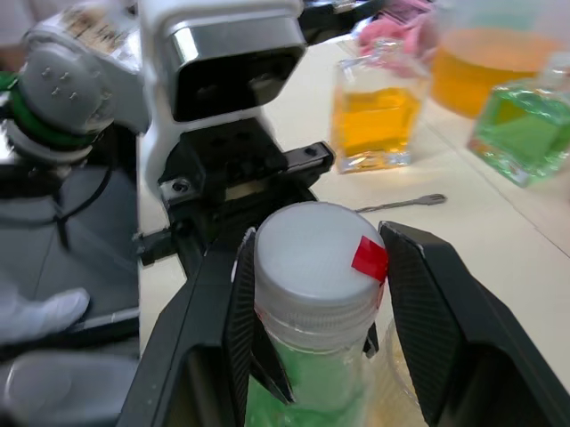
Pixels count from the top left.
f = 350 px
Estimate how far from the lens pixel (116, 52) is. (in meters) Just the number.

0.180

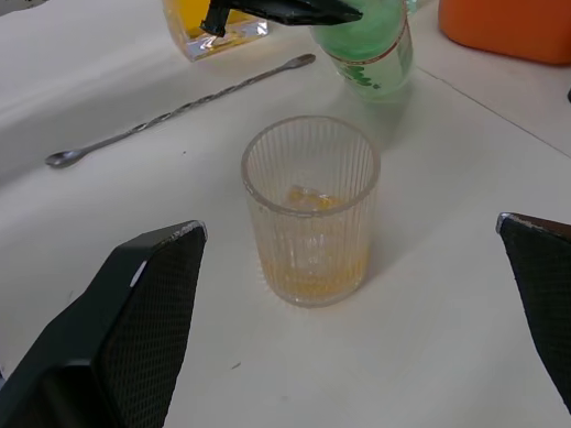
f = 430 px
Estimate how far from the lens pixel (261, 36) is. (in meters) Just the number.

0.447

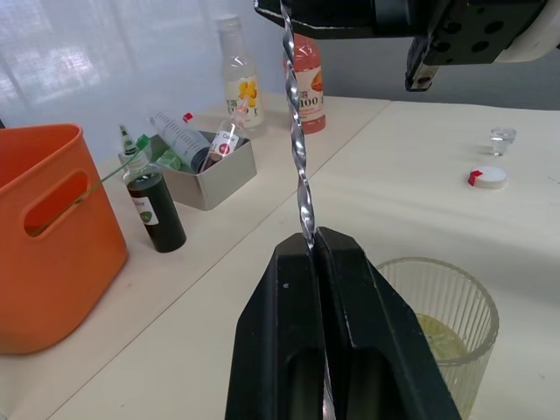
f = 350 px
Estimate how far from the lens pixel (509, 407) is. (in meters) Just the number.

0.208

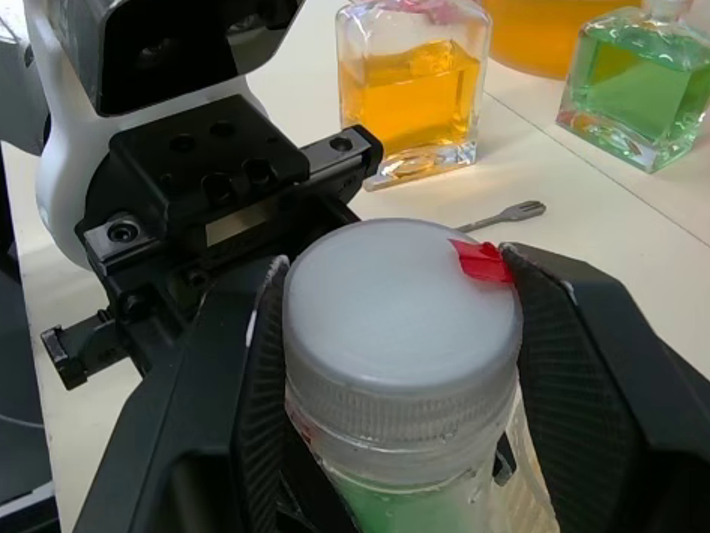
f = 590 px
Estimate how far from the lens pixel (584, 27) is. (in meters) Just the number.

0.426

